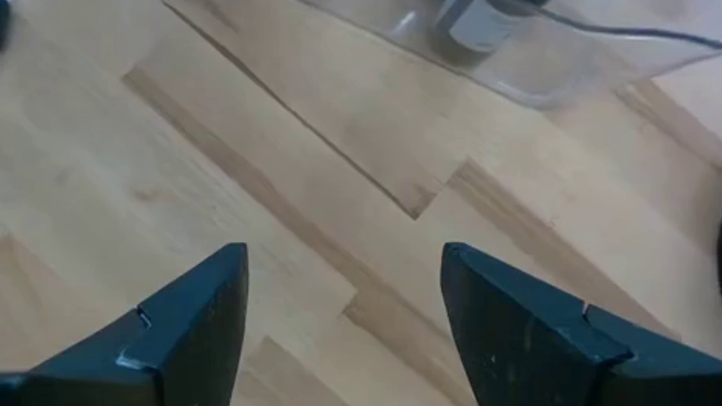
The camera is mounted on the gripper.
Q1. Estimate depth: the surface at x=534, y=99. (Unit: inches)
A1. about 10.7 inches

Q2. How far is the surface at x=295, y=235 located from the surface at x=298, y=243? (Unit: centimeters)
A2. about 0.4 centimeters

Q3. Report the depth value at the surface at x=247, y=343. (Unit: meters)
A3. about 0.233 meters

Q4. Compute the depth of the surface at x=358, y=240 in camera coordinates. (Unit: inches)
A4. about 9.8 inches

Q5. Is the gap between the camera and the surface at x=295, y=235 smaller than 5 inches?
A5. no

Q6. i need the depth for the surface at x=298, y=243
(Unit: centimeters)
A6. about 24.2 centimeters

